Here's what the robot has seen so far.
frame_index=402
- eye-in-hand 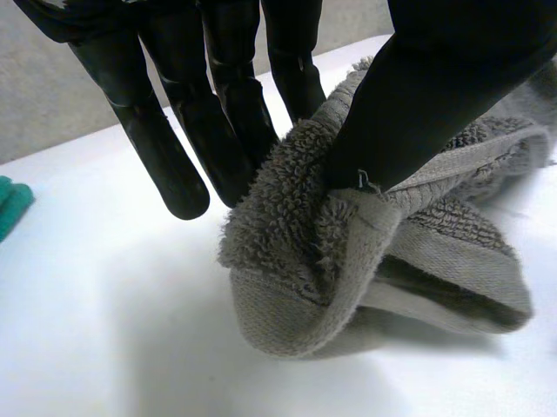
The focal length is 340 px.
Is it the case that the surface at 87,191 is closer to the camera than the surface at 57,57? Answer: Yes.
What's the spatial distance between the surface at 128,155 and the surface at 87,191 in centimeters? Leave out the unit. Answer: 8.8
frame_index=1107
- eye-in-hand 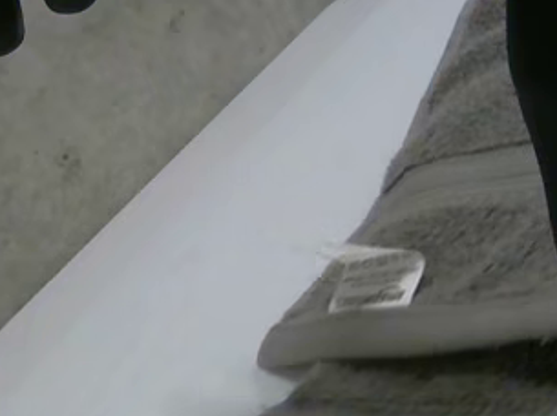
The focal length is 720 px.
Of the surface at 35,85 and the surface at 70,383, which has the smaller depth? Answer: surface at 70,383
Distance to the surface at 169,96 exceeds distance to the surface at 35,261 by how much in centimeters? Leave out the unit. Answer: 11.3
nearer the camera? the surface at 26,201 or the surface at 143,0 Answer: surface at 26,201
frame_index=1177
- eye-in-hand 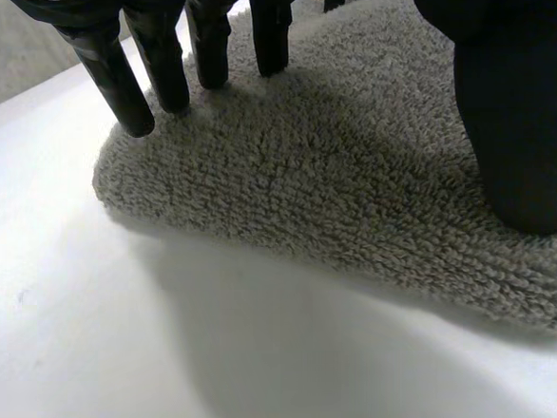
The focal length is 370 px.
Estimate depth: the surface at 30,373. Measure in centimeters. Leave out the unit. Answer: 14.2
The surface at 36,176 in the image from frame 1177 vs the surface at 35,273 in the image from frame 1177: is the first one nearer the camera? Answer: No.
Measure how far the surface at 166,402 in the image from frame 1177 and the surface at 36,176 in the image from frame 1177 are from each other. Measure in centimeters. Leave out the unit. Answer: 23.0
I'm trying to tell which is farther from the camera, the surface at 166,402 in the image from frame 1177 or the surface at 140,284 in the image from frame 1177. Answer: surface at 140,284 in the image from frame 1177
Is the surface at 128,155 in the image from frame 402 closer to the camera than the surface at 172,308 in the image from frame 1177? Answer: No.
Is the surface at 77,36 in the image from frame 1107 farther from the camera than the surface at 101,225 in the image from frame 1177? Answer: Yes.
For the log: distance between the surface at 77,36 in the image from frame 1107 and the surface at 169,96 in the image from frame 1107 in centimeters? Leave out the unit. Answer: 11.5
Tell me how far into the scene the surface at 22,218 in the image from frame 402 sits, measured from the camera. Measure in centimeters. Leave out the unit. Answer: 33.7
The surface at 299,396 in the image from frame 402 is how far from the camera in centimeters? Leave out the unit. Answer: 15.1
